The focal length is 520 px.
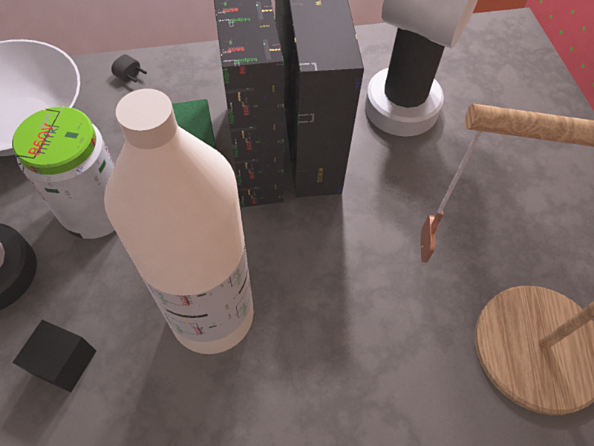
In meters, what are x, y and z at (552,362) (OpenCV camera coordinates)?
(0.254, 0.139, 0.517)

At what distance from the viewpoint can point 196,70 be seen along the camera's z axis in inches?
28.72

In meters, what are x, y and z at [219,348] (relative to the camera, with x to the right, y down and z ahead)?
(-0.077, 0.125, 0.517)

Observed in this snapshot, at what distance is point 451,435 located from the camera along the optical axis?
493 mm

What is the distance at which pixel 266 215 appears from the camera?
2.008ft

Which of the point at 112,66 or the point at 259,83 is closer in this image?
the point at 259,83

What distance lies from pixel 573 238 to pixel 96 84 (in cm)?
64.2

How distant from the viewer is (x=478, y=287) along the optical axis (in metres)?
0.57

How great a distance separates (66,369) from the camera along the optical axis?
1.578 ft

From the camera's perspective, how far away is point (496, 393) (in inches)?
20.23

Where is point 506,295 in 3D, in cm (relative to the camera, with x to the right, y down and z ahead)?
(22.3, 7.7, 55.2)

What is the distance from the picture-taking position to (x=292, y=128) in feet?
1.93

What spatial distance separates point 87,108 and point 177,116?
14.5 cm

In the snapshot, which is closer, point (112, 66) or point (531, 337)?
point (531, 337)

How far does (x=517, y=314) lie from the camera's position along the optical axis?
54.2 centimetres

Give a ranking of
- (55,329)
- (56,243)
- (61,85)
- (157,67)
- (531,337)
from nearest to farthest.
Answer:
1. (55,329)
2. (531,337)
3. (56,243)
4. (61,85)
5. (157,67)

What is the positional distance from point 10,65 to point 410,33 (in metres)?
0.52

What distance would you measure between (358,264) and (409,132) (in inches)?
7.78

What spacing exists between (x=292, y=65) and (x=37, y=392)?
40.8 centimetres

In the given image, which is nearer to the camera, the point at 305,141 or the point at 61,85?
the point at 305,141

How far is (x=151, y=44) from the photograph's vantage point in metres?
1.16

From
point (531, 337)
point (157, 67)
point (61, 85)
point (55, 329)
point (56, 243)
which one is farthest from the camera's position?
point (157, 67)

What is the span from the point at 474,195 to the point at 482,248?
74mm
